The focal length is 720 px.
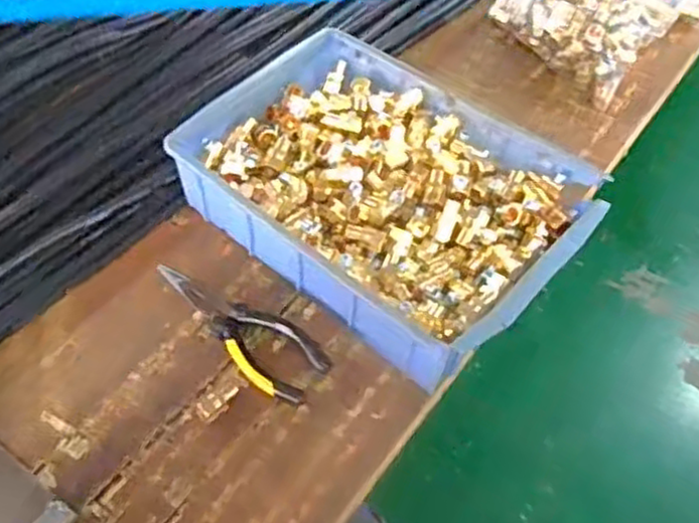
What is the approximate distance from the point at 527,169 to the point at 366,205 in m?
0.137

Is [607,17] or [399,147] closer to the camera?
[399,147]

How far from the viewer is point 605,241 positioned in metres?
1.539

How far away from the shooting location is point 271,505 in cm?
49.2

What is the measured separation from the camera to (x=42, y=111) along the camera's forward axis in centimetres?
66.9

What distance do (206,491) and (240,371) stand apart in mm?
92

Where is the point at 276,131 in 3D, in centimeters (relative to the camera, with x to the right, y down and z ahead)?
(-6.2, -11.0, 60.6)

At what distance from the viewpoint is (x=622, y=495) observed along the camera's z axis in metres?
1.274

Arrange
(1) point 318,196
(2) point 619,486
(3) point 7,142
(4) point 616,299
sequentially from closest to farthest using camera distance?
1. (1) point 318,196
2. (3) point 7,142
3. (2) point 619,486
4. (4) point 616,299

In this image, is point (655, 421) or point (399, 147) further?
point (655, 421)

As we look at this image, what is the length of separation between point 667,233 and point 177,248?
128.0 cm

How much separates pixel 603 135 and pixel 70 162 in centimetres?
50.2

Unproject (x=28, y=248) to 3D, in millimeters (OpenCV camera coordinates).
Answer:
(-260, -10, 582)

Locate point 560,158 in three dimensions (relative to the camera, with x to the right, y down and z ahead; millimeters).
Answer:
(172, -84, 584)

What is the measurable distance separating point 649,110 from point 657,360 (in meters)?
0.787

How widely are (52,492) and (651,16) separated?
27.00 inches

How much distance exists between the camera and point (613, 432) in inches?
51.57

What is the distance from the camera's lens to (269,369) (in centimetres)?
54.5

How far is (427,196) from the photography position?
57.6 centimetres

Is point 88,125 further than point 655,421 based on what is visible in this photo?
No

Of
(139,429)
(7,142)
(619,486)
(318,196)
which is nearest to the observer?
(139,429)

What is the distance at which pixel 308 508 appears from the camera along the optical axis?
49.2cm

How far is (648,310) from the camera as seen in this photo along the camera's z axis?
144.8cm
